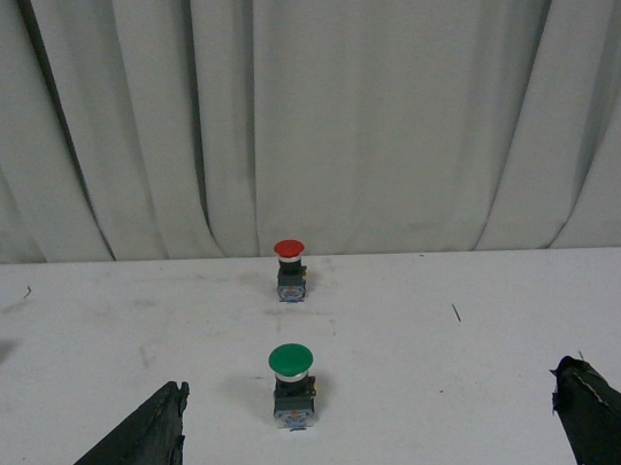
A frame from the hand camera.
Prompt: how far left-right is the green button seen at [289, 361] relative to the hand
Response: That's 3.1 cm left.

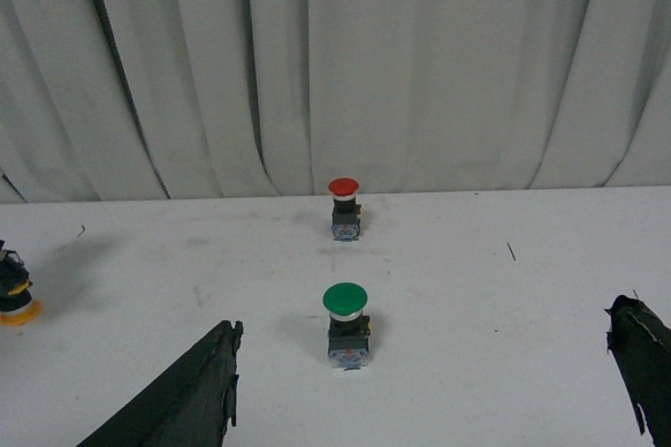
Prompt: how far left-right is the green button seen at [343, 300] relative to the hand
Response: That's 3.1 cm left.

